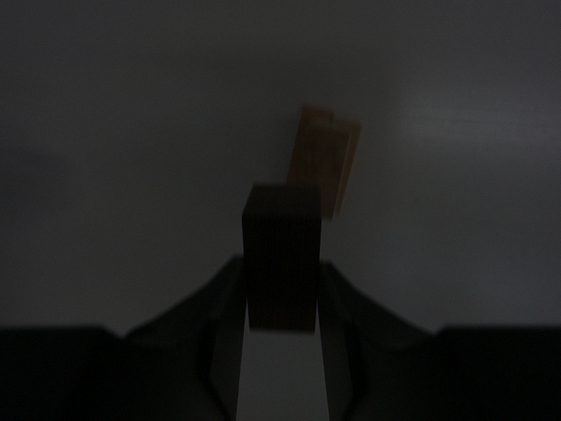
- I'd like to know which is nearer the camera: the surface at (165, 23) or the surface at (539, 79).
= surface at (539, 79)
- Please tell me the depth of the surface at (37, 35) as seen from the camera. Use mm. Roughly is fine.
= 332
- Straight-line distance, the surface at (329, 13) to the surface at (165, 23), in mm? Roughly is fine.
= 143
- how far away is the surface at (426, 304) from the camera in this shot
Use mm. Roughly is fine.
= 315
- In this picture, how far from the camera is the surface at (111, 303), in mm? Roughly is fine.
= 413
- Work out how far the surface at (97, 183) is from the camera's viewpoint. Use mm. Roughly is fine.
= 366
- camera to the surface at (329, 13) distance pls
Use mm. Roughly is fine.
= 266
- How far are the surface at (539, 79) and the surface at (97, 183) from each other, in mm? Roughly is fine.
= 407
